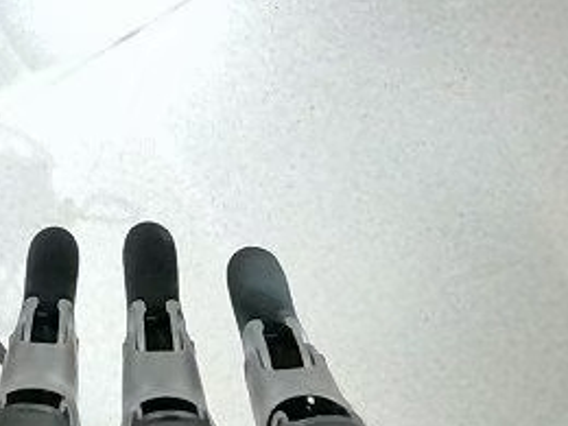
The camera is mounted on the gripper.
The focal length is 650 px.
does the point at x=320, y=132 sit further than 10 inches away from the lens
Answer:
yes
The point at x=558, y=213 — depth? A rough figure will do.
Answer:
From the viewpoint of this photo, the point at x=558, y=213 is 27 inches away.
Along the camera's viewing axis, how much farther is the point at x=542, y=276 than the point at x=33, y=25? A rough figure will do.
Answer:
Taking the point at x=33, y=25 as the reference, the point at x=542, y=276 is farther away by 9 inches.
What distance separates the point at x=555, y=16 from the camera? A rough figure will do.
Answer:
Seen from the camera, the point at x=555, y=16 lies at a depth of 24 inches.
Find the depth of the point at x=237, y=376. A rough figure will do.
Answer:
From where the picture was taken, the point at x=237, y=376 is about 25 inches away.
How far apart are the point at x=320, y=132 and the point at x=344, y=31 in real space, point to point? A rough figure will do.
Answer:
The point at x=344, y=31 lies at a distance from the point at x=320, y=132 of about 3 inches.
